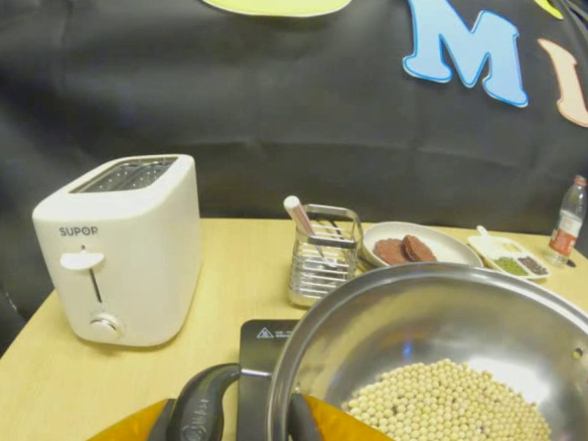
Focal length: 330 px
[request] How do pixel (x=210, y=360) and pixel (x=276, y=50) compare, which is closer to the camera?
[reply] Pixel (x=210, y=360).
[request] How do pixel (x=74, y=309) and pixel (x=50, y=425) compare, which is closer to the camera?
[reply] Pixel (x=50, y=425).
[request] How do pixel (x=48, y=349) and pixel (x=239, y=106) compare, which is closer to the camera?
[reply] Pixel (x=48, y=349).
